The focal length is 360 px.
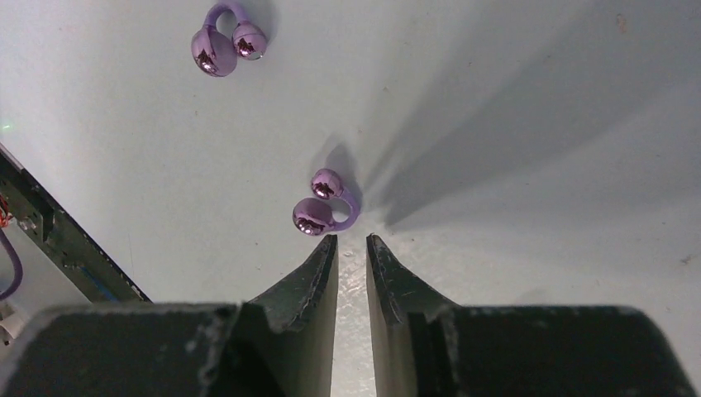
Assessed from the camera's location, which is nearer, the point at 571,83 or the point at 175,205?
the point at 571,83

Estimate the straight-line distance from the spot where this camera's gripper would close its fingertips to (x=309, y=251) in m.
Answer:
0.04

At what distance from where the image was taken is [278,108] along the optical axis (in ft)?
0.49

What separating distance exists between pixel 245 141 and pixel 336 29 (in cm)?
7.1

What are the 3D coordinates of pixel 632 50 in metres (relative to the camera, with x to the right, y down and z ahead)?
(0.069, -0.037, 0.087)

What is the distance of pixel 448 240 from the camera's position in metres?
0.14

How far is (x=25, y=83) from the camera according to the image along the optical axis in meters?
0.24

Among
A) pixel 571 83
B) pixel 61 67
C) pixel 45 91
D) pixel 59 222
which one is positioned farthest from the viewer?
pixel 59 222

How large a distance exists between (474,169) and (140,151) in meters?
0.19

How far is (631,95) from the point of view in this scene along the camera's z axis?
91 millimetres

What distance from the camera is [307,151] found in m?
0.15

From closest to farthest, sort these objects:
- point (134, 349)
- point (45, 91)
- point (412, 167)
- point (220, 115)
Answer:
point (134, 349), point (412, 167), point (220, 115), point (45, 91)

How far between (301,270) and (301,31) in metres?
0.08

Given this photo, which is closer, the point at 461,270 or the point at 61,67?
the point at 461,270

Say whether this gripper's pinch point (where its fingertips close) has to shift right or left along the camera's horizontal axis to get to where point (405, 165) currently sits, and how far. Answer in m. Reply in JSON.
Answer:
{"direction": "right", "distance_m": 0.020}

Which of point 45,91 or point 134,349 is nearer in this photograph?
point 134,349

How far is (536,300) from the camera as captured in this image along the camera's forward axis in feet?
0.44

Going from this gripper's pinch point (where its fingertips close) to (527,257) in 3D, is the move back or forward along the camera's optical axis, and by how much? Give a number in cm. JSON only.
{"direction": "back", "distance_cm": 2.3}

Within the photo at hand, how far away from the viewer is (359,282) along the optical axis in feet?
0.57

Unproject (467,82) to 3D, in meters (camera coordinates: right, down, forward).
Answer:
(0.035, -0.036, 0.109)

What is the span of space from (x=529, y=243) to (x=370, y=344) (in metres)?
0.11

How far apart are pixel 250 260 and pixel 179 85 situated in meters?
0.10

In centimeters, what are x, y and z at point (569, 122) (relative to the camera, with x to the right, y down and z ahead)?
(6.2, -2.2, 10.1)

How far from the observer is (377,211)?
14.9 centimetres

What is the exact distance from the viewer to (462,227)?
0.13m

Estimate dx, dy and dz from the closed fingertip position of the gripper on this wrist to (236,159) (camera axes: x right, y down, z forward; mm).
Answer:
(-57, -37, 26)

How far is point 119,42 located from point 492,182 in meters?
0.19
